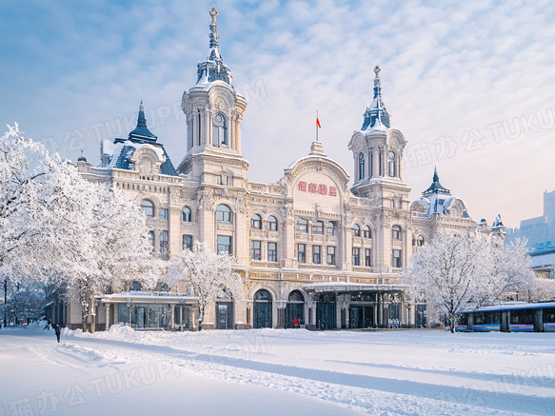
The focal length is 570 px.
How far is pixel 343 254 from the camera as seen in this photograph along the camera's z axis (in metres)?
63.6

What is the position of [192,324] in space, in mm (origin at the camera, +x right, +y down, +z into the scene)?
(-7734, 10644, 52853)

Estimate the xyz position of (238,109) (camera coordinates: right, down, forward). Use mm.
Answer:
(-4036, -10208, 59733)

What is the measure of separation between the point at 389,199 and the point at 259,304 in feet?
68.2

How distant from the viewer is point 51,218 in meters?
26.4

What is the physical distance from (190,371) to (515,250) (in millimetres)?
62669

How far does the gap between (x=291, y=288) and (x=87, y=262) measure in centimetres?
2577

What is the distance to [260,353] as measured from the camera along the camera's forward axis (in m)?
25.6

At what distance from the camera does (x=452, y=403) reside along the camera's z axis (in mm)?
13287

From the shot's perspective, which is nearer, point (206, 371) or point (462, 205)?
point (206, 371)

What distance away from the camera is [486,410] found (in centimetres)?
1246

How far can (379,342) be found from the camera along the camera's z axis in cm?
3459

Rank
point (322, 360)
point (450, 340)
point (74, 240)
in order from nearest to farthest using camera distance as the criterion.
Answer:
point (322, 360)
point (74, 240)
point (450, 340)

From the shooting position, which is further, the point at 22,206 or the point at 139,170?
the point at 139,170

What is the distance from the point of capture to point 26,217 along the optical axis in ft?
87.1

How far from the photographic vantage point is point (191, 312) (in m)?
53.6

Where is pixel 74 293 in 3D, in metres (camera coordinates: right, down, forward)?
(-17.38, 7.36, 50.19)

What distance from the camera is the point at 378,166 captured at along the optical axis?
6795 centimetres

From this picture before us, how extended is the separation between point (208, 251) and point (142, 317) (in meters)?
8.57

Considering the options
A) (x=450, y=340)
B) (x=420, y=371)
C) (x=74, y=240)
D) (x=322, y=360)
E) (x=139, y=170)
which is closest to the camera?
(x=420, y=371)

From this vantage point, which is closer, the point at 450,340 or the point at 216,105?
the point at 450,340

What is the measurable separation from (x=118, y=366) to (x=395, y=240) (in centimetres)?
5227

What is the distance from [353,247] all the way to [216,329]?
20307 mm
